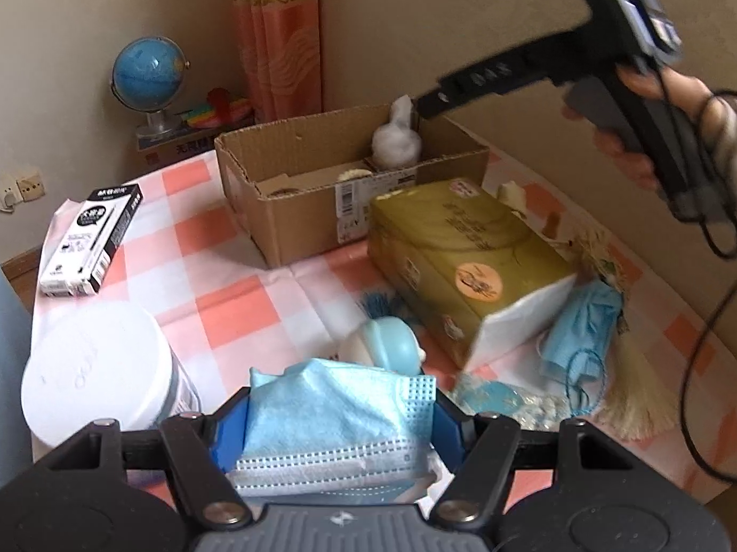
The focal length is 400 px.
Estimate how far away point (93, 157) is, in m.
1.022
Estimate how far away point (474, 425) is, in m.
0.106
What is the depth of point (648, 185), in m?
0.182
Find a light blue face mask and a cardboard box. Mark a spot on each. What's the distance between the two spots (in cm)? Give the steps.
Light blue face mask: at (338, 432), depth ≈ 12.3 cm
Cardboard box: at (480, 278), depth ≈ 23.1 cm
Gap in the image plane ≈ 10.2 cm
Depth gap = 23.1 - 12.3 = 10.8 cm
Distance = sqrt(gap in the image plane^2 + depth gap^2) = sqrt(10.2^2 + 10.8^2) = 14.9 cm
